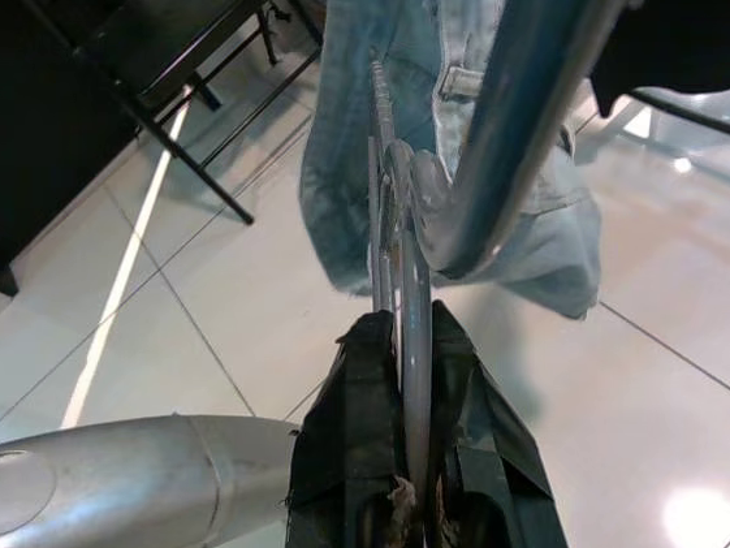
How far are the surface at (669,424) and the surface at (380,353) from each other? 29.9 inches
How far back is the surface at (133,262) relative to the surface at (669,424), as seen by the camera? 25.0 inches
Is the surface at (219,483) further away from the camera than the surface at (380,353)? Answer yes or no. yes
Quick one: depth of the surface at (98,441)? 11.8 inches
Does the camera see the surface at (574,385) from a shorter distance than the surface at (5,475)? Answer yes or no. no
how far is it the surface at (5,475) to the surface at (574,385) 27.6 inches
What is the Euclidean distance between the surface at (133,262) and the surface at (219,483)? 44.7 inches
